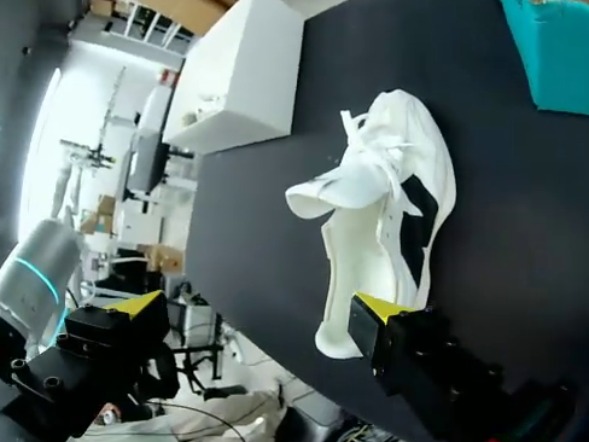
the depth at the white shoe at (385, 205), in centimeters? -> Looks like 19.9 centimeters.
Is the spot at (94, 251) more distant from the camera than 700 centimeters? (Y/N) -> N.
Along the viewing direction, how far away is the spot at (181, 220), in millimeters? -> That's 2927 millimeters.
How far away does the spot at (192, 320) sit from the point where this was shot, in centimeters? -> Maybe 173.6 centimeters.
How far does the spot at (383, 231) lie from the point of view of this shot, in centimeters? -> Around 19.2 centimeters.
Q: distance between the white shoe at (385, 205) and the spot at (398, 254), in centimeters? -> The distance is about 4.1 centimeters.
